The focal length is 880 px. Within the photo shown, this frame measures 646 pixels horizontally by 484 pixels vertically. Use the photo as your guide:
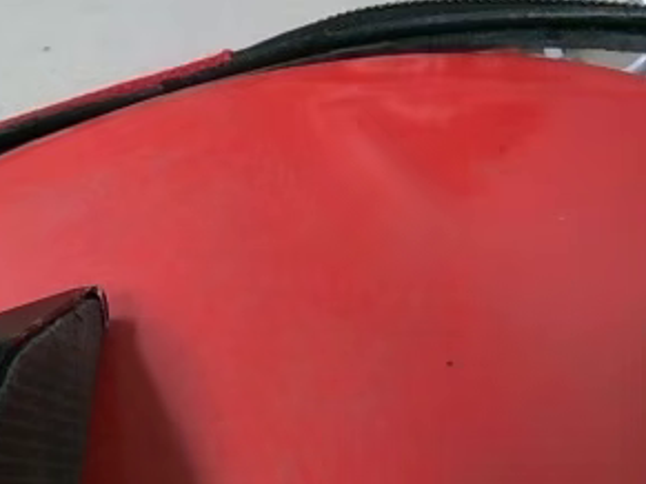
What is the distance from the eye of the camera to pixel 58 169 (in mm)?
113

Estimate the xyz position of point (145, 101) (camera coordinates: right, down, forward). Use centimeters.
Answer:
(-2.5, -2.0, 12.4)

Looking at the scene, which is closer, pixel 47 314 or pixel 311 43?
pixel 47 314

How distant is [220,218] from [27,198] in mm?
25

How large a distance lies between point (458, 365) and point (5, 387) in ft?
0.164

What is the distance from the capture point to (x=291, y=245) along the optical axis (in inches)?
4.29

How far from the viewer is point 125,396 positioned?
97 mm

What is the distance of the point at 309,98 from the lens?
0.121 meters

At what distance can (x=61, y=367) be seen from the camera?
0.087m

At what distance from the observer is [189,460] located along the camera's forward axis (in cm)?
9.3

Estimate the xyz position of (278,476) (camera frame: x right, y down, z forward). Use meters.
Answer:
(-0.005, 0.025, 0.093)

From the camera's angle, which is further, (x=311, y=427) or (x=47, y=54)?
(x=47, y=54)

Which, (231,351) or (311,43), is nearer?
(231,351)

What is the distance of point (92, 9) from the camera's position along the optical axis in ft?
0.593

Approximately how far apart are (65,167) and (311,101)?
0.034 meters

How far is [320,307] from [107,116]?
4.1cm

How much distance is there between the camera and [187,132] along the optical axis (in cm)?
11.7
